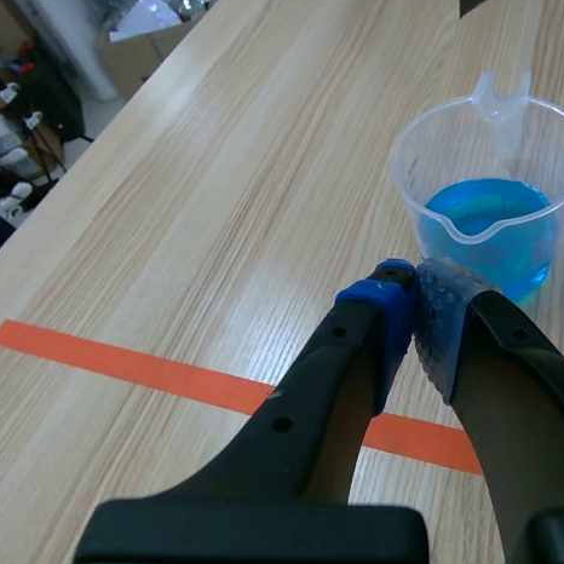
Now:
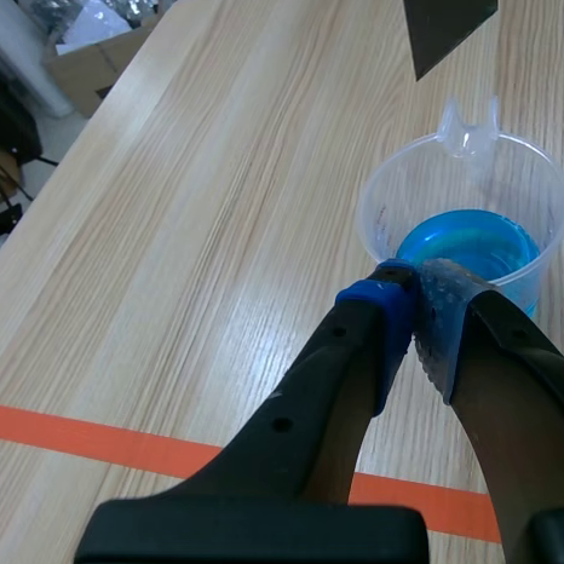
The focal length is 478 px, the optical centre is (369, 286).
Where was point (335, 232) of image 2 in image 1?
[365, 196]
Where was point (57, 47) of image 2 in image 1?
[110, 34]
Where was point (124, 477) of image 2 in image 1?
[146, 396]
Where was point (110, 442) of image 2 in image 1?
[136, 365]
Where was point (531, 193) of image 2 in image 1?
[555, 156]
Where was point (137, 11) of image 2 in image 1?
[189, 6]
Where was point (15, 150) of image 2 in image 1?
[60, 126]
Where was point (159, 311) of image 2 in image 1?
[192, 255]
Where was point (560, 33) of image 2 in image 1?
out of view
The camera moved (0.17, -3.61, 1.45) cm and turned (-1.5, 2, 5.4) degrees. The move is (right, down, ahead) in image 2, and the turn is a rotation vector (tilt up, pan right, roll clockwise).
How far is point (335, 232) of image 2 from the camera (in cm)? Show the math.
In image 1: (365, 196)
Lens distortion: small
With the camera's turn undone = (365, 196) rotated by (1.5, -2, -5.4) degrees = (339, 184)
Shift in y = 184 - 232 = -48 px
Pixels from centre = 184 - 286 = -102 px
Depth = (focal length * move down - pixels from centre * move ahead) / shift = (478 * (-3.61) - (-102) * 1.45) / (-48) = (-1725.58 - (-147.9)) / (-48) = -1577.68 / (-48) = 32.9 cm
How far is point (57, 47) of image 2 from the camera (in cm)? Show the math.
In image 1: (110, 34)
Lens distortion: small
With the camera's turn undone = (110, 34) rotated by (1.5, -2, -5.4) degrees = (60, 40)
Shift in y = 40 - 47 = -7 px, too small to triangulate
Depth by eye ≈ 176.1 cm
